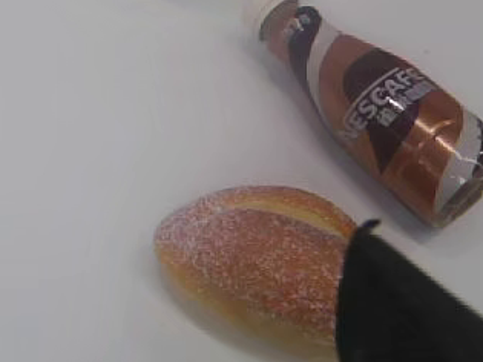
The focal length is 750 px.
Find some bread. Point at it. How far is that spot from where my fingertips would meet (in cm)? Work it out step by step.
Where the fingertips would meet: at (150, 290), depth ≈ 12.0 cm
Bread: at (259, 259), depth ≈ 31.5 cm
Forward = object depth − fingertip depth = 31.5 − 12.0 = 19.5 cm
Right of the fingertips ≈ 4.9 cm
Down from the fingertips ≈ 3.9 cm
Total distance = √(forward² + right² + down²) = √(19.5² + 4.9² + 3.9²) = 20.5 cm
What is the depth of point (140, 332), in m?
0.35
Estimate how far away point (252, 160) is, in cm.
41.6
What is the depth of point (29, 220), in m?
0.38
